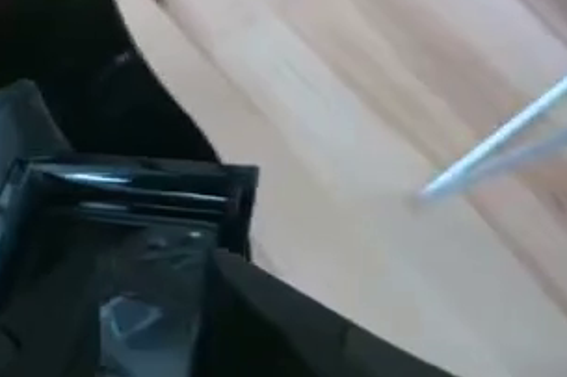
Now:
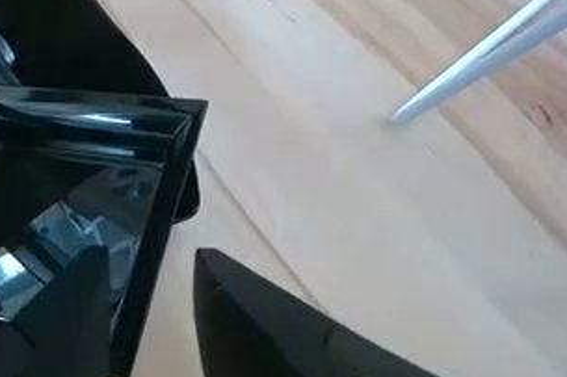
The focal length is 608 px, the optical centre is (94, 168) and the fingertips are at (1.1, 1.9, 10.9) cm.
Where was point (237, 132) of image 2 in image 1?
[276, 202]
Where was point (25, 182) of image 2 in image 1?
[80, 243]
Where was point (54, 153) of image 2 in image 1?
[109, 215]
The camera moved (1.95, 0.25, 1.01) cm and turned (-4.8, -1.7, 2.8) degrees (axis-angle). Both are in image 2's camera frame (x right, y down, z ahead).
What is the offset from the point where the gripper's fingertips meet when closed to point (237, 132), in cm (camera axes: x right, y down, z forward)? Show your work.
Match in image 1: (276, 202)
Lens distortion: small
Without the rotation = (276, 202) rotated by (4.8, 1.7, -2.8) degrees = (296, 142)
Disparity in x = 296 - 237 = 59 px
Pixels from centre = 296 - 94 = 202 px
Depth = (focal length × move right - pixels from centre × move ahead) / disparity = (608 × 1.95 - 202 × 1.01) / 59 = (1185.6 - 204.02) / 59 = 981.58 / 59 = 16.6 cm
Right of the camera = (x - centre x) × depth / focal length = (237 - 94) × 16.6 / 608 = 3.9 cm
Down from the camera = (y - centre y) × depth / focal length = (132 - 168) × 16.6 / 608 = -1.0 cm
Offset = (right, down, depth) - fingertips = (3.9, -1.0, 16.6) - (1.1, 1.9, 10.9) = (2.8, -2.9, 5.7) cm
Between the fingers? no
